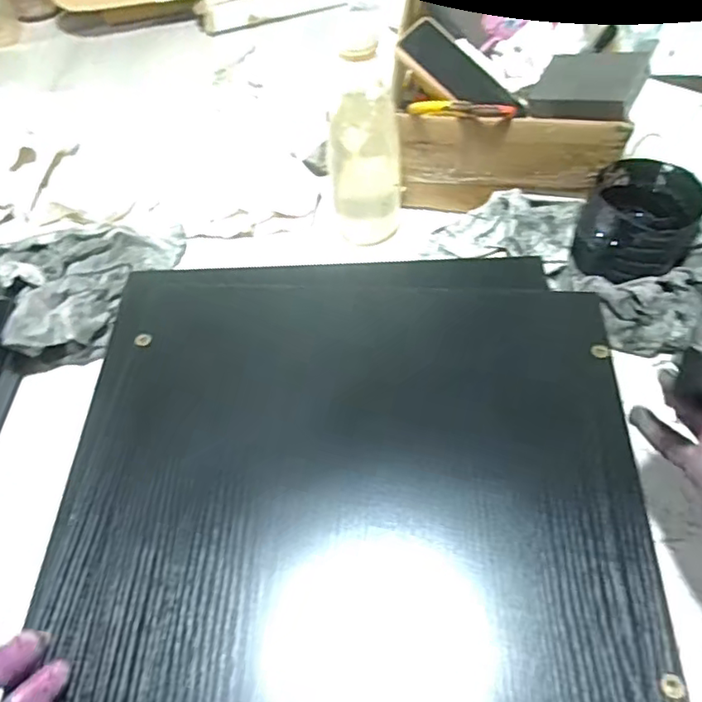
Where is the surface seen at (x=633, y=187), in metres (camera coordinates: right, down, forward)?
(0.301, -0.174, 0.626)

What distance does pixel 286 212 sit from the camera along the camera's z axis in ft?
2.298

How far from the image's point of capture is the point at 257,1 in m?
0.953

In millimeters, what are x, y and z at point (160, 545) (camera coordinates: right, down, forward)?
(-124, 126, 381)

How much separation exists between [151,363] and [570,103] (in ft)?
1.548

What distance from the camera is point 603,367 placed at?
445mm

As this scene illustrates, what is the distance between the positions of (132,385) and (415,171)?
0.389m

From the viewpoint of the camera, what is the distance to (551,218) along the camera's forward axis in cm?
63.9

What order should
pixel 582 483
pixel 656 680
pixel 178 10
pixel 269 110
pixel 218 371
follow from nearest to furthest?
pixel 656 680 < pixel 582 483 < pixel 218 371 < pixel 269 110 < pixel 178 10

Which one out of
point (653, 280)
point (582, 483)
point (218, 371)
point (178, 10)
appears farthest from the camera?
point (178, 10)

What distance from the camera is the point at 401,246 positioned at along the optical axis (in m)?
0.664

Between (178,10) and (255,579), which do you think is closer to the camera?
(255,579)

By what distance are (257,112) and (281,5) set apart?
34.5cm

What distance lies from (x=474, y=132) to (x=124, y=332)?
391 millimetres

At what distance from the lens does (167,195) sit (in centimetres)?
73.5

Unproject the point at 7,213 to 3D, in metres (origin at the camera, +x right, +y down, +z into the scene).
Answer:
(-0.420, -0.168, 0.718)

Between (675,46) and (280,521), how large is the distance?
88.7cm

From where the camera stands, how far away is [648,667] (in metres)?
0.327

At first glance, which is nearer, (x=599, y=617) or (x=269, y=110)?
(x=599, y=617)

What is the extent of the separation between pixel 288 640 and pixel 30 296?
39.7cm

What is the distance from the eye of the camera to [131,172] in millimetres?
754

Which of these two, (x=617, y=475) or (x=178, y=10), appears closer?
(x=617, y=475)

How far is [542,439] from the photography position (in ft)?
1.355
